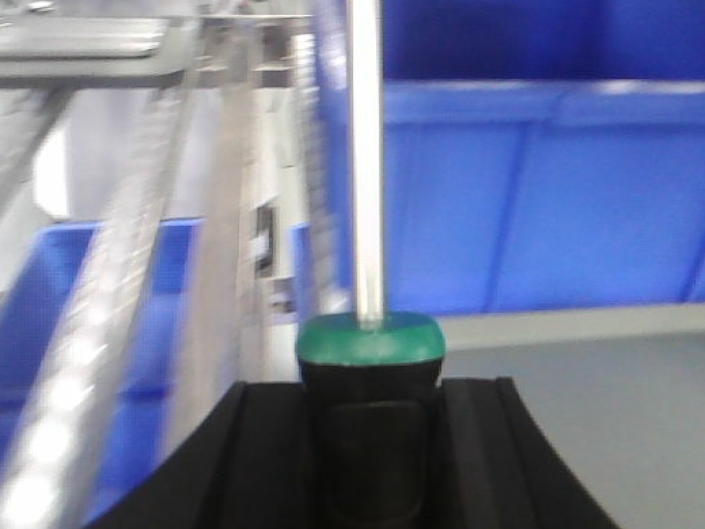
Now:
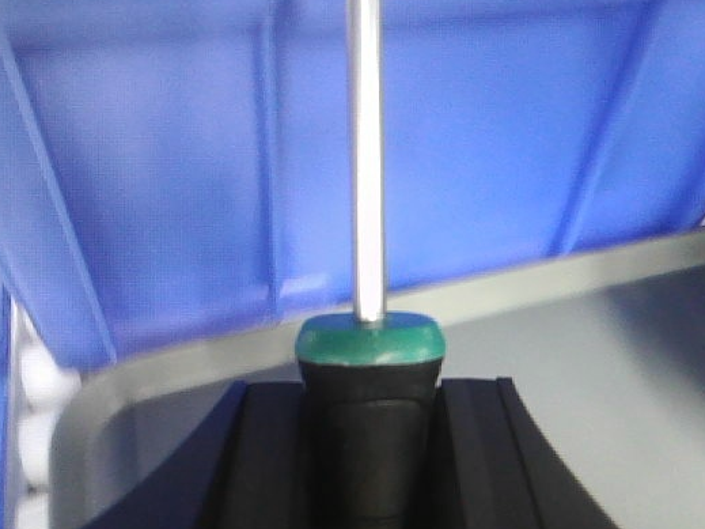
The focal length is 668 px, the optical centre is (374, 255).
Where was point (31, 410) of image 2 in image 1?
hidden
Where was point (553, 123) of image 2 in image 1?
[687, 204]
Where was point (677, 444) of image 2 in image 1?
out of view
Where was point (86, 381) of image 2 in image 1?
hidden
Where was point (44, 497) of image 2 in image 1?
hidden
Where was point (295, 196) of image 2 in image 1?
[520, 230]
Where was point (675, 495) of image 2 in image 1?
out of view
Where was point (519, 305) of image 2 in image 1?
[655, 332]
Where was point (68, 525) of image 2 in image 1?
hidden
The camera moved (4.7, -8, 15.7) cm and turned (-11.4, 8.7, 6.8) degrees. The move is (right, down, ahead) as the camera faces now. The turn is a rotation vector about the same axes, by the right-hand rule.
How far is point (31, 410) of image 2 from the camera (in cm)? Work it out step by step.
In image 1: hidden, so can't triangulate
Depth ≈ 25.8 cm
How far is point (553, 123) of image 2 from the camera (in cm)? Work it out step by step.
In image 1: (687, 204)
Lens distortion: small
Corrected for the turn = (687, 204) rotated by (11.4, -8.7, -6.8) degrees = (565, 43)
Shift in y = 43 - 123 = -80 px
Pixels from centre = 43 - 255 = -212 px
Depth = (focal length * move down - pixels from centre * move ahead) / shift = (668 * (-8) - (-212) * 15.7) / (-80) = (-5344 - (-3328.4)) / (-80) = -2015.6 / (-80) = 25.2 cm
